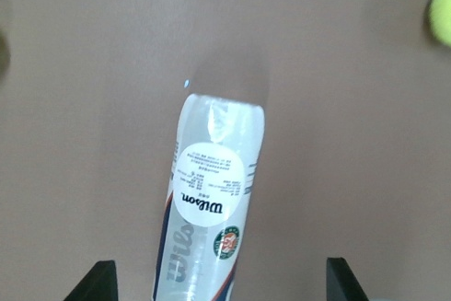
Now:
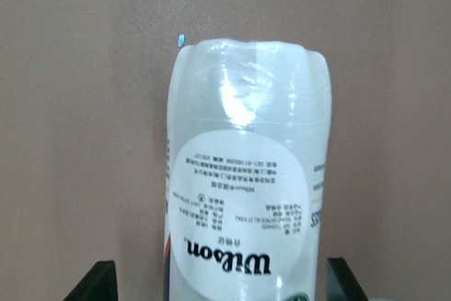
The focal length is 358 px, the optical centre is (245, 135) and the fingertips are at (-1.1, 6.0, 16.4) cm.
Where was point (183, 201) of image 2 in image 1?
[183, 174]
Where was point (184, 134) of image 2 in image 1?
[187, 142]
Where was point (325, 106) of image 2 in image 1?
[258, 136]
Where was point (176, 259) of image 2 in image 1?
[175, 202]
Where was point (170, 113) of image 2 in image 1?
[180, 129]
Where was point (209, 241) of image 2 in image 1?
[194, 195]
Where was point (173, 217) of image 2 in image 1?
[176, 182]
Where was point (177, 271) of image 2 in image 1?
[174, 208]
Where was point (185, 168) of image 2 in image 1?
[186, 158]
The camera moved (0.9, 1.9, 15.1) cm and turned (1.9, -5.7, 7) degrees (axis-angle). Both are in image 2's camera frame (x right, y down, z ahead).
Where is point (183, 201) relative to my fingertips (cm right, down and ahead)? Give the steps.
In image 1: (183, 174)
Lens distortion: small
With the camera's turn undone = (183, 174) rotated by (-1.9, 5.7, -7) degrees = (225, 191)
Shift in x = 225 - 183 = 42 px
Pixels from centre = 225 - 245 = -20 px
Depth = (focal length * move right - pixels from centre * move ahead) / shift = (358 * 0.9 - (-20) * 15.1) / 42 = (322.2 - (-302)) / 42 = 624.2 / 42 = 14.9 cm
Right of the camera = (x - centre x) * depth / focal length = (183 - 245) * 14.9 / 358 = -2.6 cm
Down from the camera = (y - centre y) * depth / focal length = (201 - 135) * 14.9 / 358 = 2.7 cm
From the fingertips = (right, down, depth) - fingertips = (-2.6, 2.7, 14.9) - (-1.1, 6.0, 16.4) = (-1.5, -3.3, -1.5) cm
Would the fingertips close on that exact spot? no
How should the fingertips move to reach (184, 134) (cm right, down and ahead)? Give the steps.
In image 1: (187, 142)
Lens distortion: small
With the camera's turn undone = (187, 142) rotated by (-1.9, 5.7, -7) degrees = (225, 159)
Shift in x = 225 - 184 = 41 px
Pixels from centre = 225 - 245 = -20 px
Depth = (focal length * move right - pixels from centre * move ahead) / shift = (358 * 0.9 - (-20) * 15.1) / 41 = (322.2 - (-302)) / 41 = 624.2 / 41 = 15.2 cm
Right of the camera = (x - centre x) * depth / focal length = (184 - 245) * 15.2 / 358 = -2.6 cm
Down from the camera = (y - centre y) * depth / focal length = (134 - 135) * 15.2 / 358 = 0.0 cm
From the fingertips = (right, down, depth) - fingertips = (-2.6, 0.0, 15.2) - (-1.1, 6.0, 16.4) = (-1.5, -6.0, -1.2) cm
Would the fingertips close on that exact spot? no
